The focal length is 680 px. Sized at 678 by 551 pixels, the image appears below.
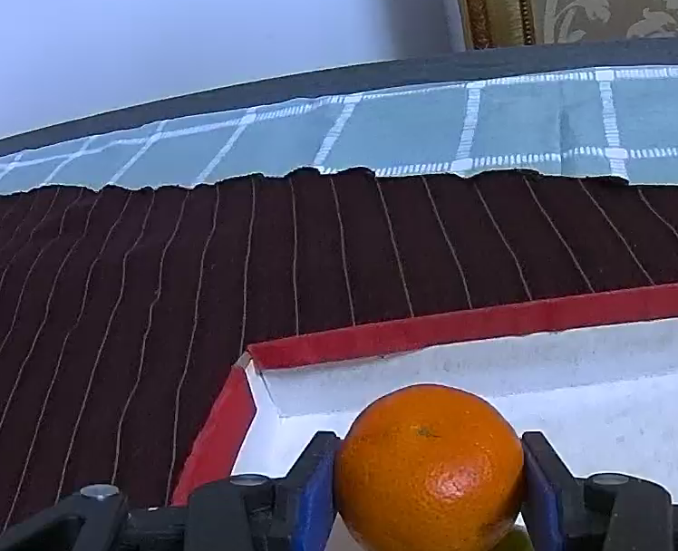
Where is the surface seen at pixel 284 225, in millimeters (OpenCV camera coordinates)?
(-29, -27, 362)

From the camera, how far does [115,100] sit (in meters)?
0.861

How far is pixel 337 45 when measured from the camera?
833 millimetres

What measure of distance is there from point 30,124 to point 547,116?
0.740 metres

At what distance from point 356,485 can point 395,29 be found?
779 millimetres

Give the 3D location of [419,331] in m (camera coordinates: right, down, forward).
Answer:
(0.026, 0.018, 0.219)

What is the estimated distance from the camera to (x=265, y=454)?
22.5cm

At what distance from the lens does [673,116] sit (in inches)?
14.63

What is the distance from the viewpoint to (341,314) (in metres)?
0.291

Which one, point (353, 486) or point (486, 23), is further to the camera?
point (486, 23)

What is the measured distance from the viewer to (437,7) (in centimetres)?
80.4

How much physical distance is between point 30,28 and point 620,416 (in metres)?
0.871

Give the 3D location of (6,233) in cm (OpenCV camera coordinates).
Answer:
(-24.9, -3.1, 46.3)

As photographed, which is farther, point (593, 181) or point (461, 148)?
point (461, 148)

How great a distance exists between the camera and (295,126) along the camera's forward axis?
1.590 ft

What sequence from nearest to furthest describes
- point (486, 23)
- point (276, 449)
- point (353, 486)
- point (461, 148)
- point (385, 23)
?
point (353, 486) < point (276, 449) < point (461, 148) < point (486, 23) < point (385, 23)

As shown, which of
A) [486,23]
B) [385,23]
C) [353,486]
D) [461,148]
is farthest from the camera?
[385,23]

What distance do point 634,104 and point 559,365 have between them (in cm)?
25.1

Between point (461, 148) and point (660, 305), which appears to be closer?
point (660, 305)

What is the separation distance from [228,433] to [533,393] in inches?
4.02

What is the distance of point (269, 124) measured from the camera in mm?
502

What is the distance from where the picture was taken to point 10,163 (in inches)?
24.46

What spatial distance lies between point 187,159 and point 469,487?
411 millimetres
